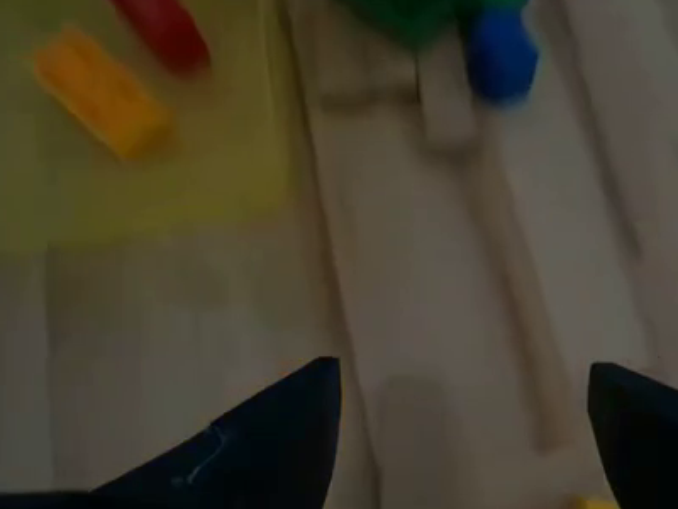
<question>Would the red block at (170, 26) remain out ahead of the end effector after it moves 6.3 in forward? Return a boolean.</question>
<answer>True</answer>
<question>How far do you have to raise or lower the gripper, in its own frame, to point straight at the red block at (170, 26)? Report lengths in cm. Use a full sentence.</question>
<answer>The gripper's vertical error to the red block at (170, 26), expressed in its own frame, is 8.1 cm up.</answer>
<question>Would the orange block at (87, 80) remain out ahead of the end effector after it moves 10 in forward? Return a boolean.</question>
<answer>False</answer>
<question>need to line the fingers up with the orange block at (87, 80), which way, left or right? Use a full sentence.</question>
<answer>With respect to the fingers, the orange block at (87, 80) is located on the left.</answer>
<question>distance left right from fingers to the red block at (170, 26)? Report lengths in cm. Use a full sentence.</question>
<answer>The left-right offset of the red block at (170, 26) with respect to the end effector is 13.6 cm left.</answer>
